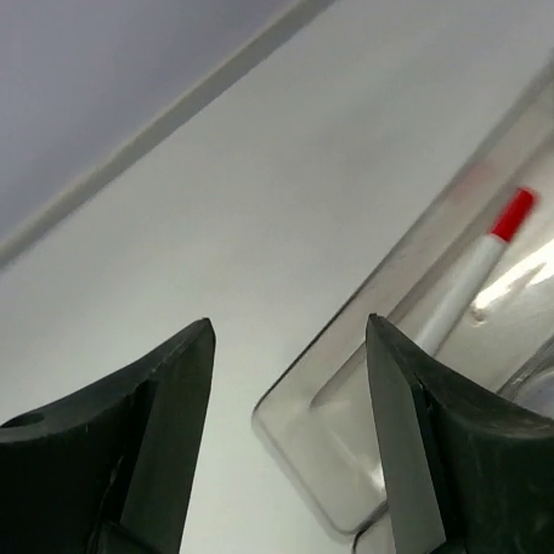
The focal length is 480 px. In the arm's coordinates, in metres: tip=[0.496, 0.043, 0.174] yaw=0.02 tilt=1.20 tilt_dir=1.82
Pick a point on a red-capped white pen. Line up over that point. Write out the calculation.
Red-capped white pen: pixel (475, 271)
Going straight down, the gripper lands at: (426, 356)
Offset right in the picture ≈ 0.032 m
Offset up in the picture ≈ 0.043 m
Picture right, in the arm's axes = (cos(yaw), sin(yaw)) = (cos(0.02), sin(0.02)) = (1.000, 0.020)
Picture up, in the arm's axes = (-sin(yaw), cos(yaw)) = (-0.020, 1.000)
Move = offset right × picture right + offset up × picture up = 0.032 × (1.000, 0.020) + 0.043 × (-0.020, 1.000) = (0.031, 0.044) m
Goal = tip + move = (0.496, 0.043) + (0.031, 0.044) = (0.527, 0.087) m
Length of the move = √(0.031² + 0.044²) = 0.054 m
Lined up before moving (within 0.02 m)? 0.054 ≥ 0.02, so no
